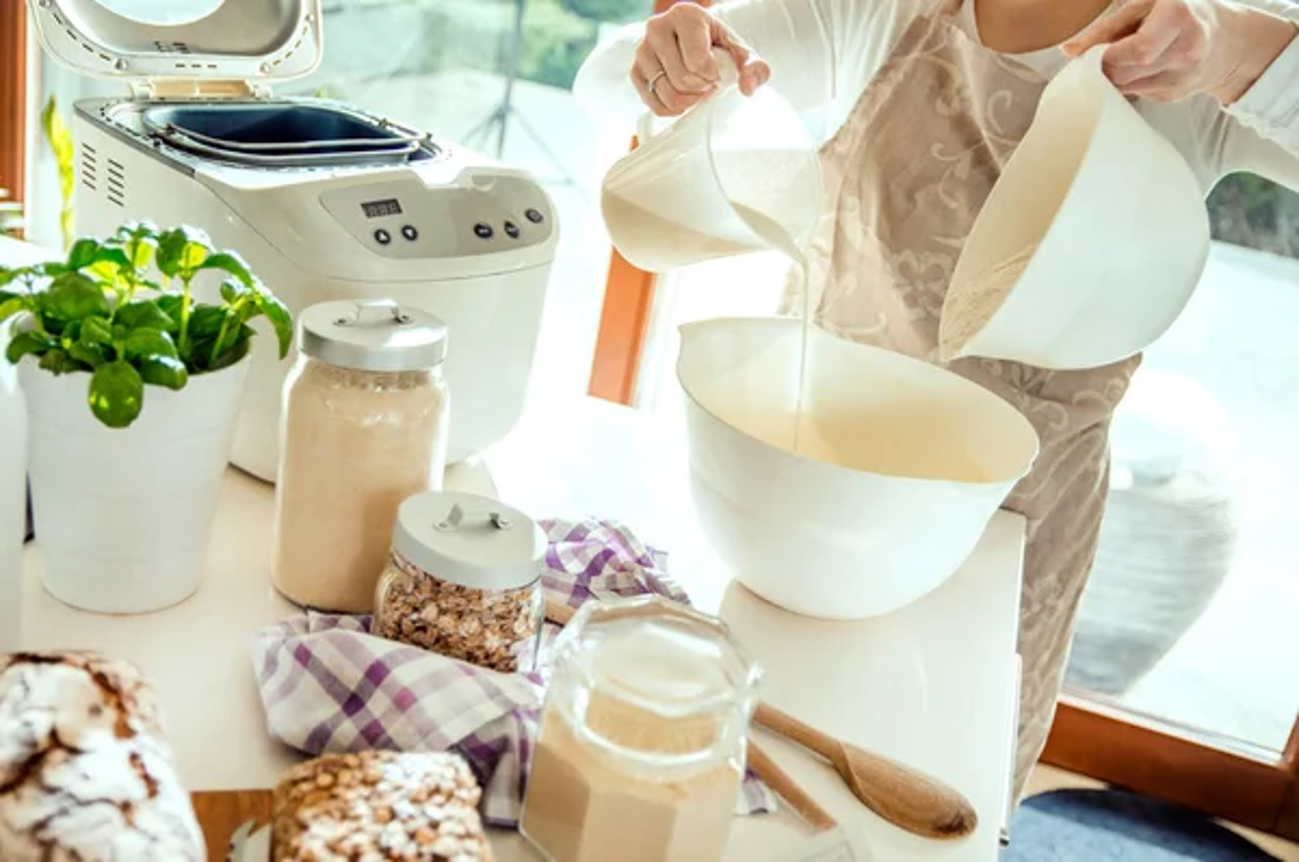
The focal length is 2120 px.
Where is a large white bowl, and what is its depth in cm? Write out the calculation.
Pixel: (851, 501)
Opposite edges: (687, 406), (986, 523)
Size in pixels = sqrt((986 - 687)^2 + (523 - 406)^2) = 321 px
Actual size: about 22.7 cm
Depth = focal length * actual size / size in pixels = 2120 * 22.7 / 321 = 149.9 cm
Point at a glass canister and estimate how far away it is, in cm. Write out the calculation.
Pixel: (356, 445)
Opposite edges: (319, 607), (388, 302)
Size in pixels = sqrt((388 - 319)^2 + (607 - 302)^2) = 313 px
Actual size: about 20.6 cm
Depth = focal length * actual size / size in pixels = 2120 * 20.6 / 313 = 139.5 cm
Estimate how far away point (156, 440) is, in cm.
130.7
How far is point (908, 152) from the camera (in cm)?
178.1
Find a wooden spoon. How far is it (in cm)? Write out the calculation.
Pixel: (862, 774)
Opposite edges: (546, 601), (971, 830)
Size in pixels = sqrt((971 - 546)^2 + (830 - 601)^2) = 483 px
Actual size: about 30.0 cm
Depth = focal length * actual size / size in pixels = 2120 * 30.0 / 483 = 131.7 cm
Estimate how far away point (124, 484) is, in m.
1.318
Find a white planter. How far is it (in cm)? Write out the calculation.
Pixel: (126, 488)
Opposite edges: (94, 609), (154, 386)
Size in pixels = sqrt((154 - 94)^2 + (609 - 386)^2) = 231 px
Actual size: about 14.6 cm
Depth = focal length * actual size / size in pixels = 2120 * 14.6 / 231 = 134.0 cm
